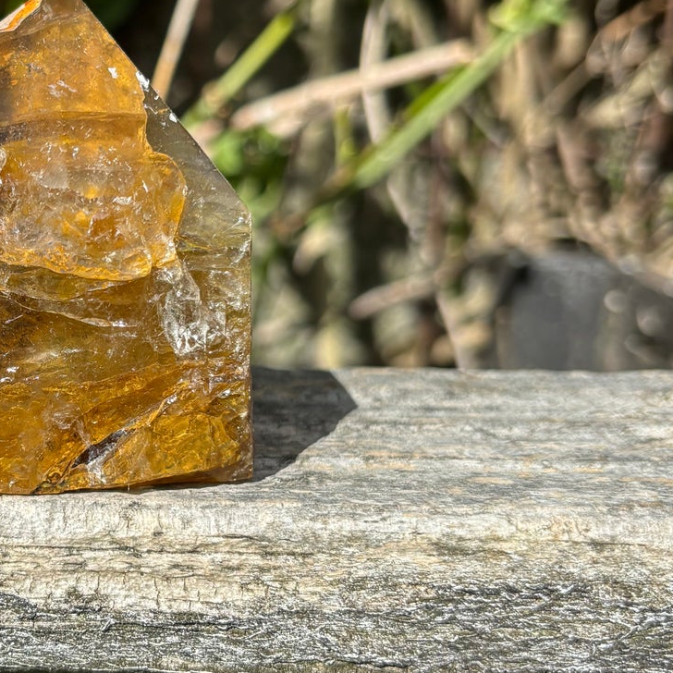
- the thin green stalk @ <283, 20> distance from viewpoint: 0.47 m
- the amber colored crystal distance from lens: 0.26 m
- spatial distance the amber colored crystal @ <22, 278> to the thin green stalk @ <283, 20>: 0.23 m
